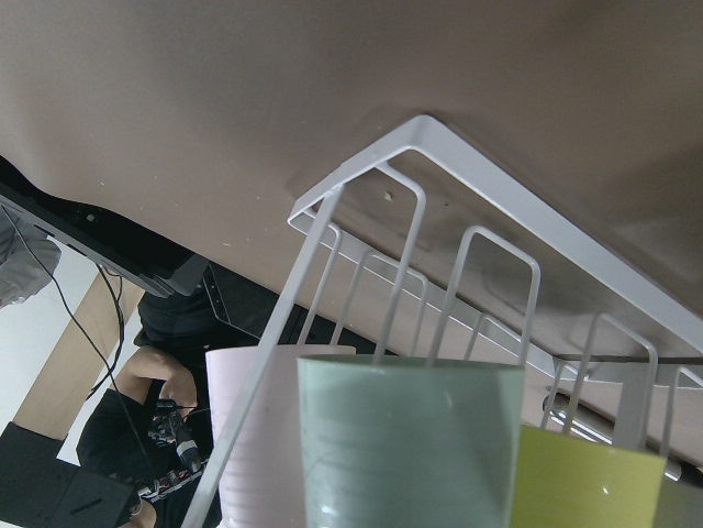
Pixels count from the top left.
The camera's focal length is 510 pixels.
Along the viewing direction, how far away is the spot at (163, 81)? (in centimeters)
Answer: Around 22.8 centimeters.
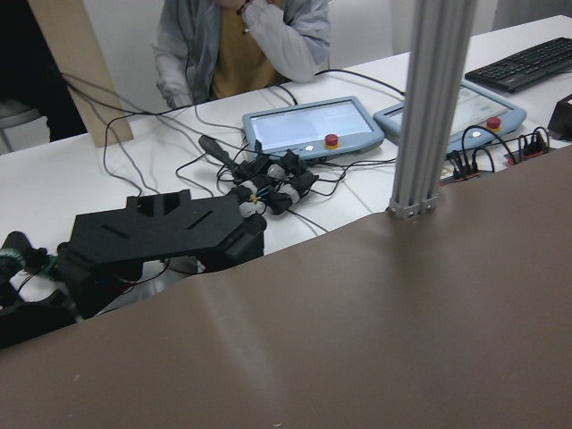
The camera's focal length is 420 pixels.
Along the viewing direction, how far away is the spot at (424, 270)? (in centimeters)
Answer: Around 54.9 centimeters.
